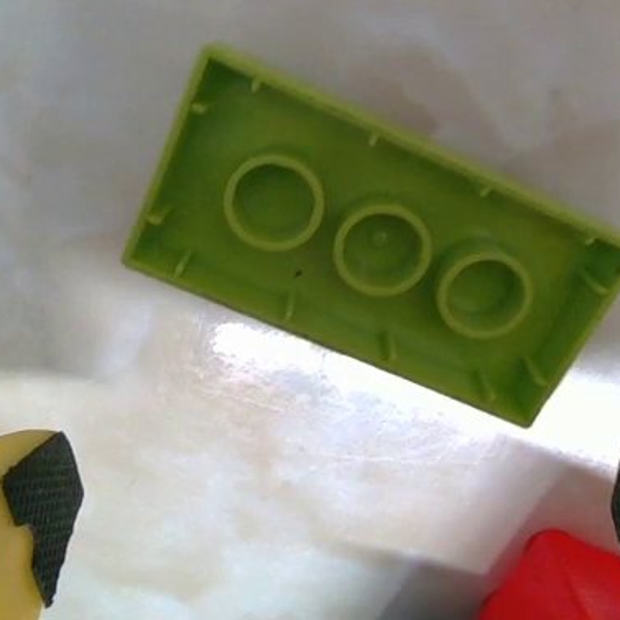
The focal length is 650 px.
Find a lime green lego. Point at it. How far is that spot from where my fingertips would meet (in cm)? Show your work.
Where the fingertips would meet: at (343, 466), depth ≈ 9.4 cm
Lime green lego: at (295, 209), depth ≈ 9.0 cm
Forward = object depth - fingertip depth = 9.0 - 9.4 = -0.4 cm
Right of the fingertips ≈ -0.7 cm
Down from the fingertips ≈ -3.7 cm
Total distance = √(forward² + right² + down²) = √((-0.4)² + (-0.7)² + (-3.7)²) = 3.8 cm
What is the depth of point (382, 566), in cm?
12.2
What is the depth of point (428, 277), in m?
0.093
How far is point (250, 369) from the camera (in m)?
0.108
